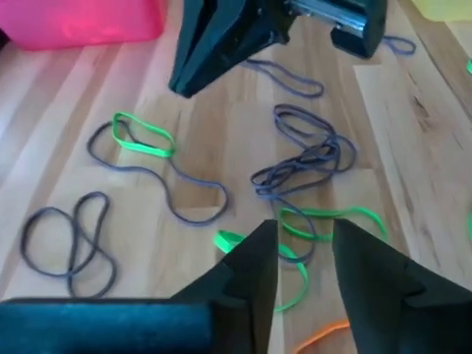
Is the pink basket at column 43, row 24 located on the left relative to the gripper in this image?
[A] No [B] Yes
[B]

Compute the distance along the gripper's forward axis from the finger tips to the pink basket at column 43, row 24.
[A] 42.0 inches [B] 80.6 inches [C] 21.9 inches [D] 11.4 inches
[D]

